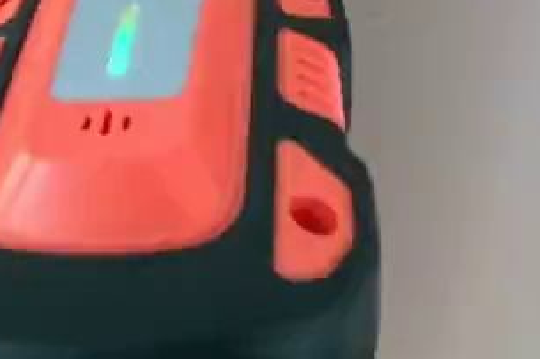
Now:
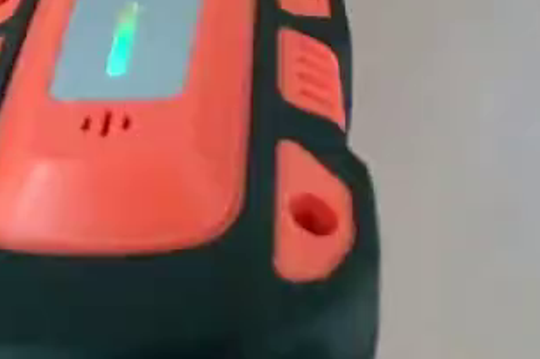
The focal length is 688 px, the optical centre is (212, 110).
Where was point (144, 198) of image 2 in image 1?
moved
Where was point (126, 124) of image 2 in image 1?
moved
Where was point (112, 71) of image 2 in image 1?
moved
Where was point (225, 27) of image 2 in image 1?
moved
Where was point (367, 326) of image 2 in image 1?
on the gripper
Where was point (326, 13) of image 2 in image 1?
on the gripper
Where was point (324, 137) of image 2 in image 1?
on the gripper
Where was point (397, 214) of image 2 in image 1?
out of view
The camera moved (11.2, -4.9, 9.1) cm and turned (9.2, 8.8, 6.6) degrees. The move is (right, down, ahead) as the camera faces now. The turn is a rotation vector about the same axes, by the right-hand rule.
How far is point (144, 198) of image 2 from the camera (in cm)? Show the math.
Same point in image 1: it moved, so can't triangulate
Depth ≈ 7.6 cm
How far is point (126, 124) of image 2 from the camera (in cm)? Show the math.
Same point in image 1: it moved, so can't triangulate
Depth ≈ 8.3 cm
